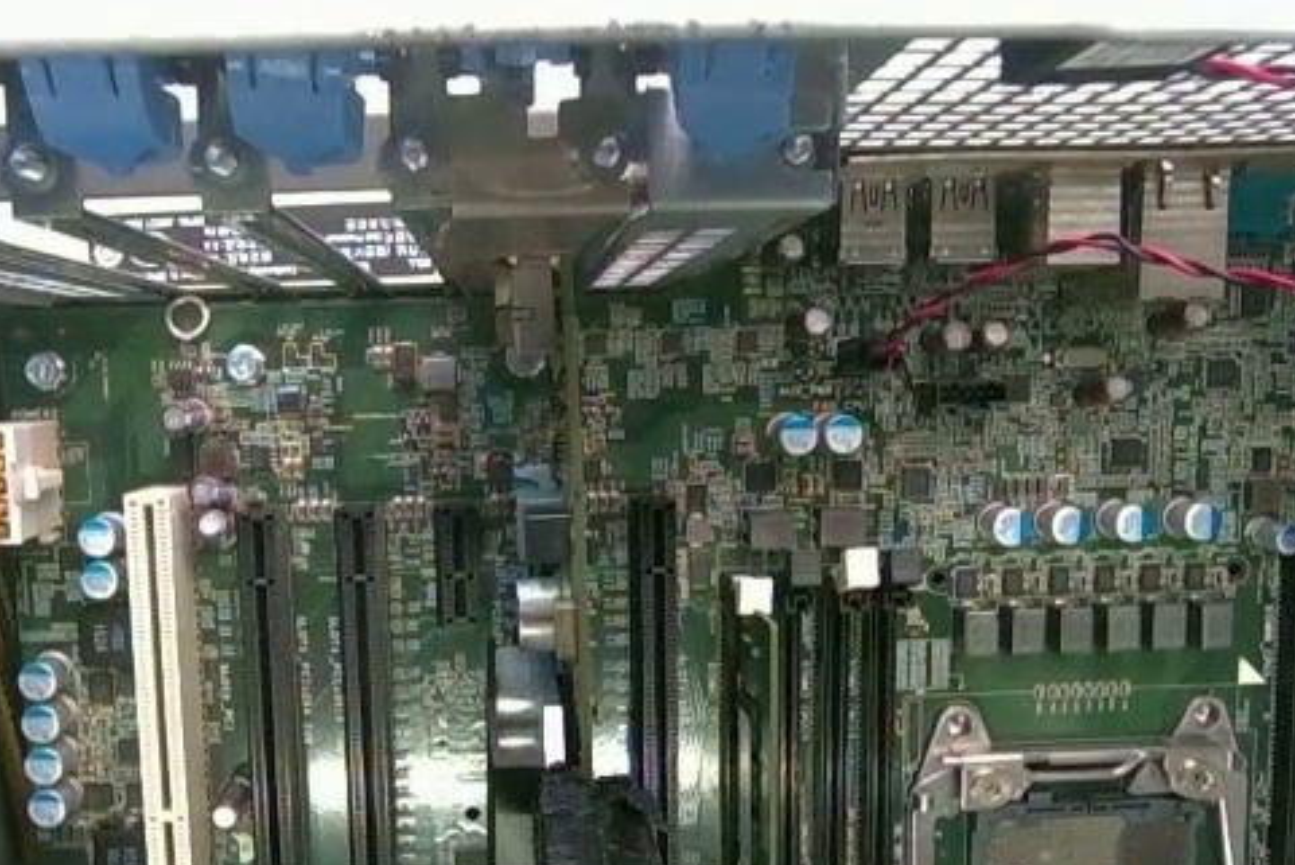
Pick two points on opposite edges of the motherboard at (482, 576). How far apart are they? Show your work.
True size: about 27.5 cm
Edge pixels: (17, 555), (1284, 613)
Apparent size = sqrt((1284 - 17)^2 + (613 - 555)^2) = 1268 px
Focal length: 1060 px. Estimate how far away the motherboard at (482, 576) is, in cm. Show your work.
Distance = focal length * true size / apparent size = 1060 * 27.5 / 1268 = 23.0 cm
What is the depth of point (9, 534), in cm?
20.1
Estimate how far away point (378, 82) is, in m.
0.109
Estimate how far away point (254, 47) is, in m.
0.074
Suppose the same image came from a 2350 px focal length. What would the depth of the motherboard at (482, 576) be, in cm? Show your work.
Distance = focal length * true size / apparent size = 2350 * 27.5 / 1268 = 51.0 cm
